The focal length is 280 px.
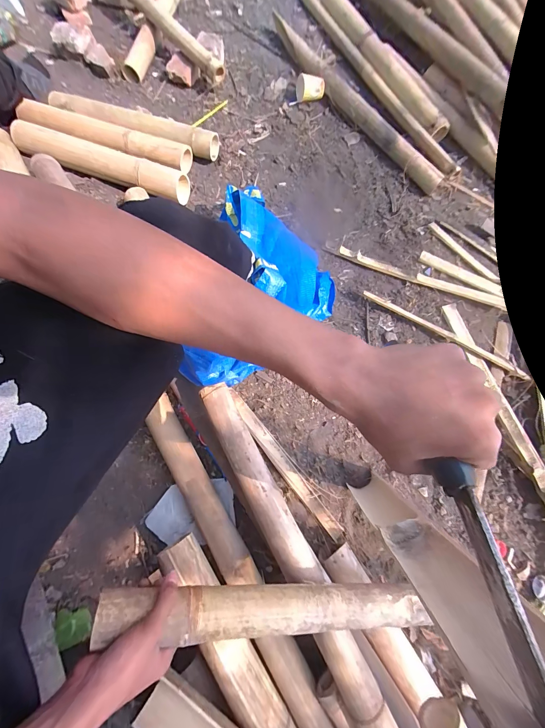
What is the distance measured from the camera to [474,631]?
0.781ft

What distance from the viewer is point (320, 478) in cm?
66.0

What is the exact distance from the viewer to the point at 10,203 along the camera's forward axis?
16.4 centimetres

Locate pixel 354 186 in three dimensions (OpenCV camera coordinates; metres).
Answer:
(0.251, -0.543, 0.857)

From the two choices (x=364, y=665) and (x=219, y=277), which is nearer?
(x=219, y=277)

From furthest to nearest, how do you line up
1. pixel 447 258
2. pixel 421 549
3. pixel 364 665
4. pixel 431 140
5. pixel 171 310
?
pixel 431 140 > pixel 447 258 > pixel 364 665 > pixel 421 549 > pixel 171 310

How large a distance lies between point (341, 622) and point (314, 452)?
0.312 meters

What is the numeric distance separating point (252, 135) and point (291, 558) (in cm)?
112.3

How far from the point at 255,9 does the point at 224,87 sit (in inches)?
20.08

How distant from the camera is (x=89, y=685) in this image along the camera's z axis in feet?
0.909

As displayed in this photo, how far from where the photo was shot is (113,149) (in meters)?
0.751

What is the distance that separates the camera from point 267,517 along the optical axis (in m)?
0.493

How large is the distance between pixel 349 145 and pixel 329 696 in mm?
1323

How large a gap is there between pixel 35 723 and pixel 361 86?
160.4 centimetres

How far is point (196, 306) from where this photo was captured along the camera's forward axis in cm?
18.6

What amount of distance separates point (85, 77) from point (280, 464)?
133.7 cm

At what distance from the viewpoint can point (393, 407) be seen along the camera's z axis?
7.42 inches

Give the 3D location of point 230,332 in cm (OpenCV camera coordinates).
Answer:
(-2.9, -2.1, 19.1)

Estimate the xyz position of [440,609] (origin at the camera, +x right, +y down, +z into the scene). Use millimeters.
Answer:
(156, 229, 265)

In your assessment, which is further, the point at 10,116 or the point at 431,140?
the point at 431,140

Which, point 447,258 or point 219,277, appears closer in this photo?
point 219,277

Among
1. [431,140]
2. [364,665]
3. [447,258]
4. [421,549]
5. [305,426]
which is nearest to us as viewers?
[421,549]

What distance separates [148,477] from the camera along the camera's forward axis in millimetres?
638
